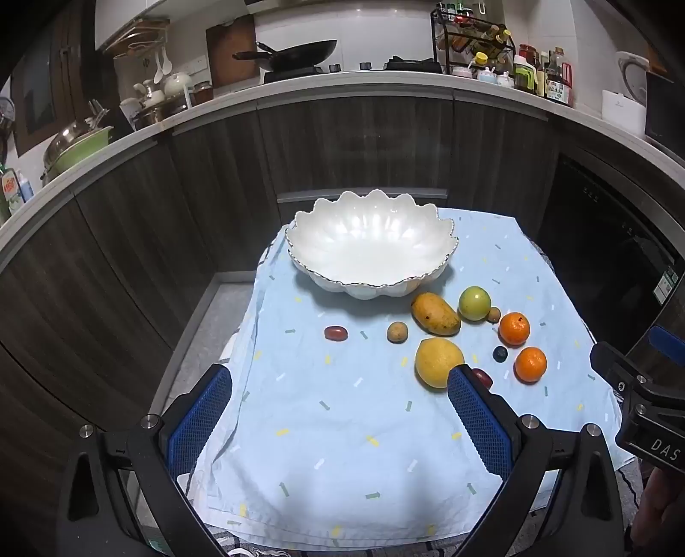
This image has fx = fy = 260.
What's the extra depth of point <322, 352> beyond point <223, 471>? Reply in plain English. That's about 4.5 inches.
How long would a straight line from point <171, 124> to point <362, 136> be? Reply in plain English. Straight line: 25.8 inches.
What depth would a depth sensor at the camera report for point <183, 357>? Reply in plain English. Its depth is about 35.0 inches.
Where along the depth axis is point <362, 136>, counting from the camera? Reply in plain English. Roughly 27.0 inches from the viewpoint.
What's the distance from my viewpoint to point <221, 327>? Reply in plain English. The depth is 40.3 inches.
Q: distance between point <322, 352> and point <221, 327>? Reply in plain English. Best guess: 33.2 inches.
